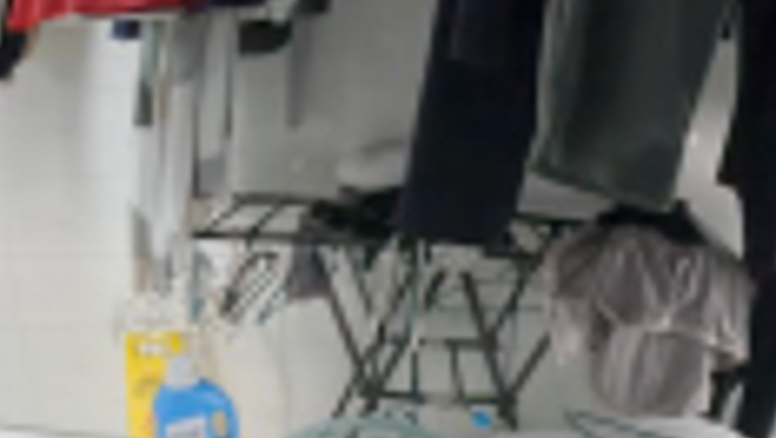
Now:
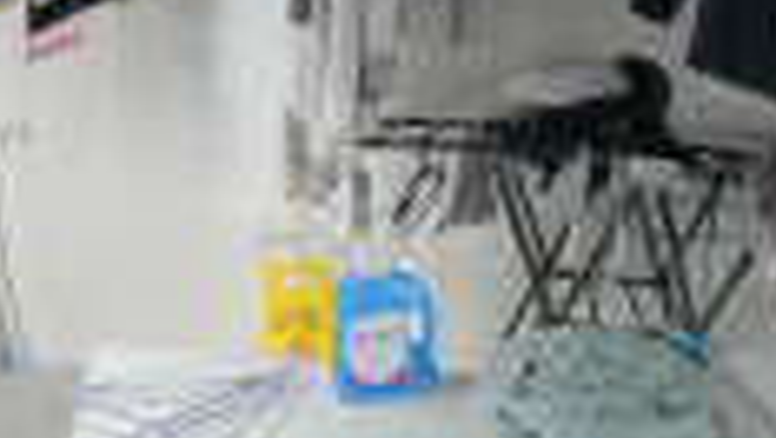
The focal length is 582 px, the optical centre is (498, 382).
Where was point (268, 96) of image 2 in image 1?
[131, 170]
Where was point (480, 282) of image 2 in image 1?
[320, 348]
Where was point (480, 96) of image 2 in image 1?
[318, 173]
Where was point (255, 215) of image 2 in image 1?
[115, 292]
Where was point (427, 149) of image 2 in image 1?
[254, 240]
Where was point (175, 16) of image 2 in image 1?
[54, 87]
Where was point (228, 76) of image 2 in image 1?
[97, 150]
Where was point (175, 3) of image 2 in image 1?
[54, 73]
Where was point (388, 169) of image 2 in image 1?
[221, 256]
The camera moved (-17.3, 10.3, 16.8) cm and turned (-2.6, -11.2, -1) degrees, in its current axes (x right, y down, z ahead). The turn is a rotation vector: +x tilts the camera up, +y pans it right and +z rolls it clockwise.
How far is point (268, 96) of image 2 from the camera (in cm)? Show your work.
Match in image 1: (131, 170)
Lens distortion: too large to triangulate
Estimated depth ≈ 161.4 cm
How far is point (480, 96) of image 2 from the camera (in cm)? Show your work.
Match in image 1: (318, 173)
Lens distortion: too large to triangulate
Estimated depth ≈ 162.9 cm
